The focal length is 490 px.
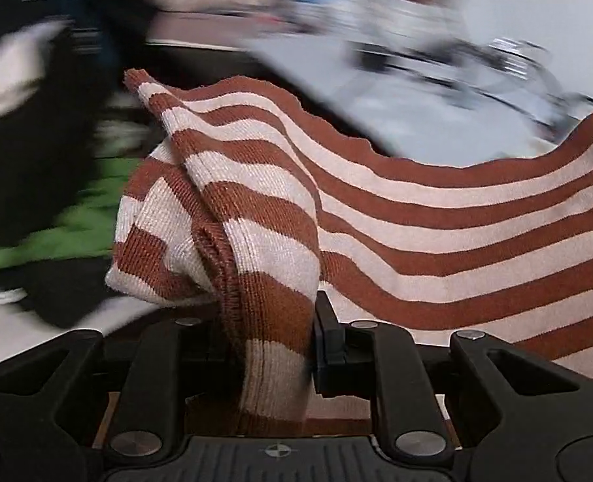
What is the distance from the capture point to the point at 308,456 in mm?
62

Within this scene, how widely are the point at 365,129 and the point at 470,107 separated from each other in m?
0.241

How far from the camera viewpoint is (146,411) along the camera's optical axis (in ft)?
0.230

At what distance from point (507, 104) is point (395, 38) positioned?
0.760 feet

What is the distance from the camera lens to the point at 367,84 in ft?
2.160

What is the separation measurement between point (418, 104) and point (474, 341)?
2.015ft

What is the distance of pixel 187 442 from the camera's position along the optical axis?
0.214ft

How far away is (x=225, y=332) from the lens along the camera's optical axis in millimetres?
108

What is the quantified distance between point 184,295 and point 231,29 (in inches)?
28.84

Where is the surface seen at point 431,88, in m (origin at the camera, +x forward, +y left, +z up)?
(0.710, -0.212, 0.233)

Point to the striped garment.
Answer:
(438, 223)

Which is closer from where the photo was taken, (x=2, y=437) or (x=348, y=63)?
(x=2, y=437)

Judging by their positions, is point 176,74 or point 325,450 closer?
point 325,450

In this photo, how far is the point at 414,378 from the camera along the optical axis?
0.269 ft

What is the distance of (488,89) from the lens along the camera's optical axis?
30.60 inches

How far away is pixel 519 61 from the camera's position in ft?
2.771

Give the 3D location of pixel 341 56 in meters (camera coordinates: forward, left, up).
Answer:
(0.706, -0.071, 0.281)

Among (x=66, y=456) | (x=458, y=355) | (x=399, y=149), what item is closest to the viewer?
(x=66, y=456)
